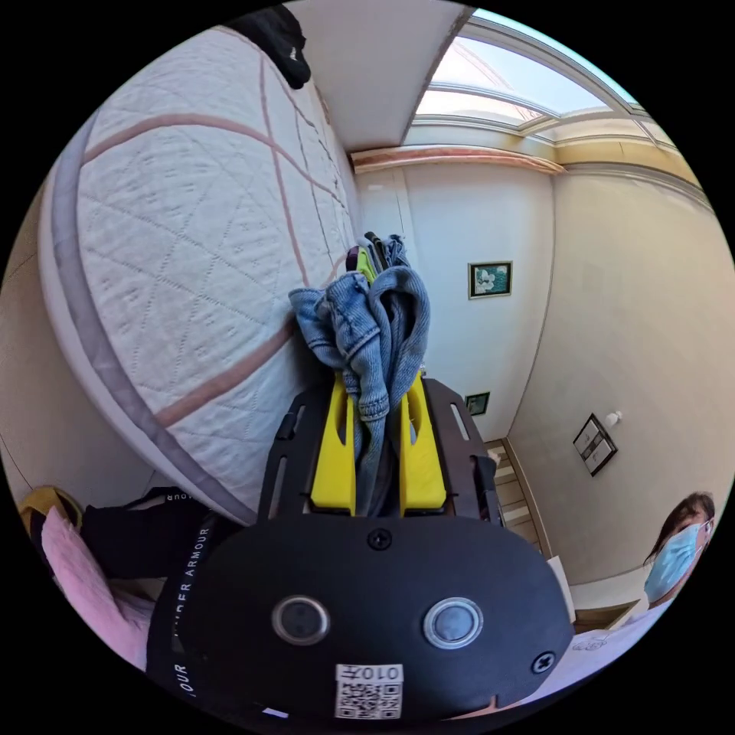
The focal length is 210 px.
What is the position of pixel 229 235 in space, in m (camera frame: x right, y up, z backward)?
(-0.111, 0.109, -0.125)

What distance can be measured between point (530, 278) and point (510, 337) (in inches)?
38.50

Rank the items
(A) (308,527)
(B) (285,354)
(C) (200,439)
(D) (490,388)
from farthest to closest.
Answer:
1. (D) (490,388)
2. (B) (285,354)
3. (C) (200,439)
4. (A) (308,527)

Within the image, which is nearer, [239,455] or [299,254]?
[239,455]

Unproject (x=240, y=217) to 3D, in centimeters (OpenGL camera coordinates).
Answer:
(-11.0, 13.2, -13.0)

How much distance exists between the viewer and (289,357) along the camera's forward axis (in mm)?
201

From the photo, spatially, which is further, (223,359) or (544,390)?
(544,390)

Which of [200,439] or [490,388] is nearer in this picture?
[200,439]

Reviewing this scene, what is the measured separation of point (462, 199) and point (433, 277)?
1086mm

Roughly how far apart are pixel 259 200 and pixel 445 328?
308.9 centimetres

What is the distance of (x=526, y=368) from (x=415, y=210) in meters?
3.186

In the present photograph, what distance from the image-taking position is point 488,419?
160.41 inches

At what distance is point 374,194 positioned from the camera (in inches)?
75.67

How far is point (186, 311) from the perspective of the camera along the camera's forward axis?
0.358ft

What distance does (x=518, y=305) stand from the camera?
2.633 metres

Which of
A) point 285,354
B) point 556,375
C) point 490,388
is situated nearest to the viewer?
point 285,354

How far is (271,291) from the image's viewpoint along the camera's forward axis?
7.11 inches

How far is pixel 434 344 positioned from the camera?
10.209ft

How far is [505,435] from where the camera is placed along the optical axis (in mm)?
4444

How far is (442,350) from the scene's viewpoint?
3174mm

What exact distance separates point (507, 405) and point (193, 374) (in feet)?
15.684

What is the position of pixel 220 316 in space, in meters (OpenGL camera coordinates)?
(-0.113, 0.043, -0.133)

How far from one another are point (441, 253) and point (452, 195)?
76.2 centimetres
